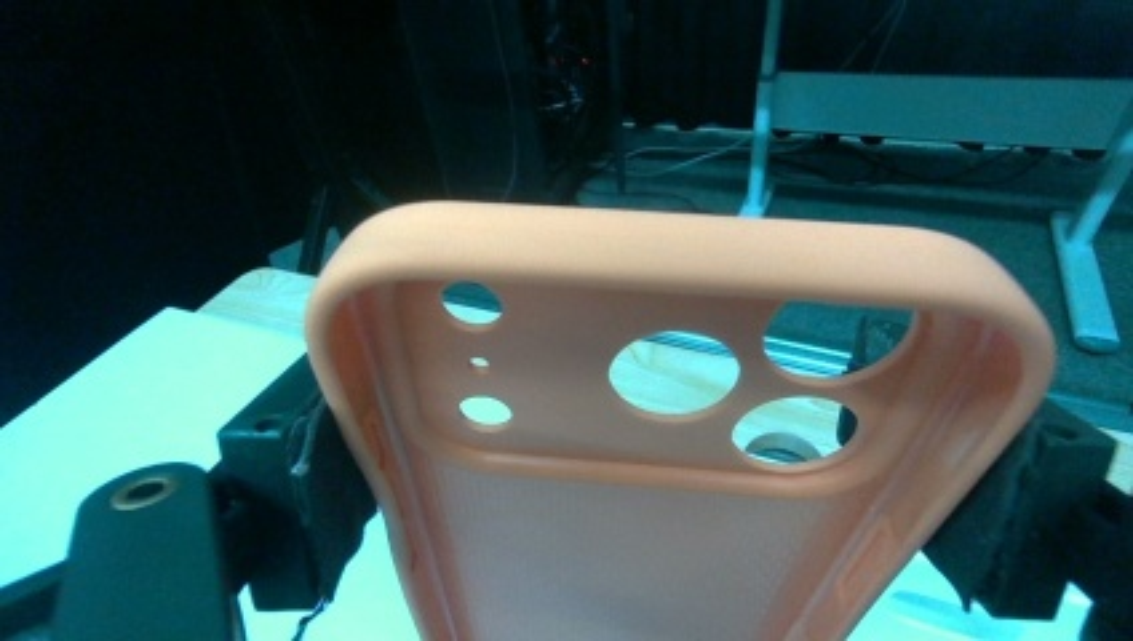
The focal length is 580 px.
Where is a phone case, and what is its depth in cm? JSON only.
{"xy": [669, 442], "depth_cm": 7.7}
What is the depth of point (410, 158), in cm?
146.1
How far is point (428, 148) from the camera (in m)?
1.415
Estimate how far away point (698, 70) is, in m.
1.850
